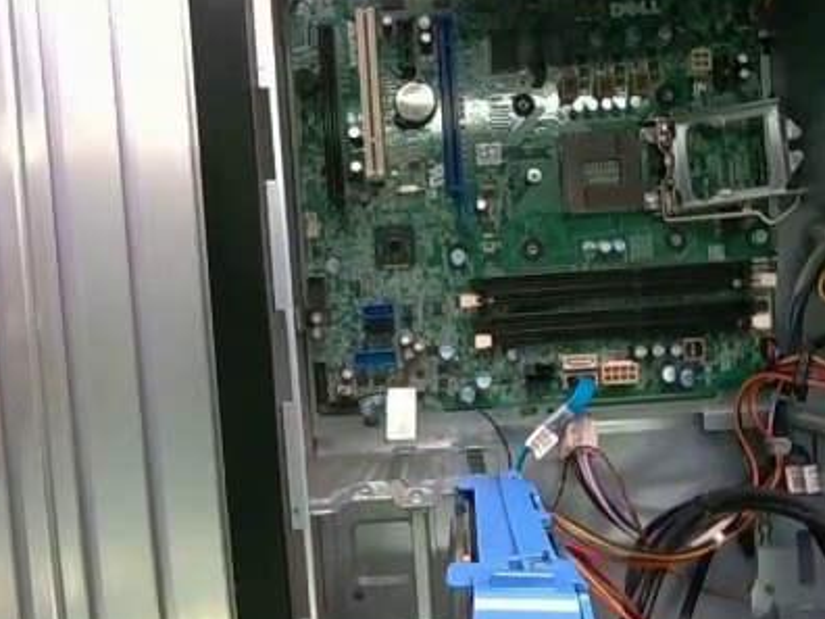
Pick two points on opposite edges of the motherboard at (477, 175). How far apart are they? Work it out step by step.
Actual size ≈ 24.6 cm
Edges: (299, 184), (790, 160)
Size in the image = √((790 − 299)² + (184 − 160)²) = 492 px
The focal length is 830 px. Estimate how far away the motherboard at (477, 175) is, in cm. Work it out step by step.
Depth = focal length × actual size ÷ size in the image = 830 × 24.6 ÷ 492 = 41.5 cm
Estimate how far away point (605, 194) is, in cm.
42.5
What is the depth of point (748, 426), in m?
0.429
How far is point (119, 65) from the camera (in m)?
0.449
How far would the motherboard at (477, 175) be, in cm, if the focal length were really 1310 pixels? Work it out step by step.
Depth = focal length × actual size ÷ size in the image = 1310 × 24.6 ÷ 492 = 65.5 cm
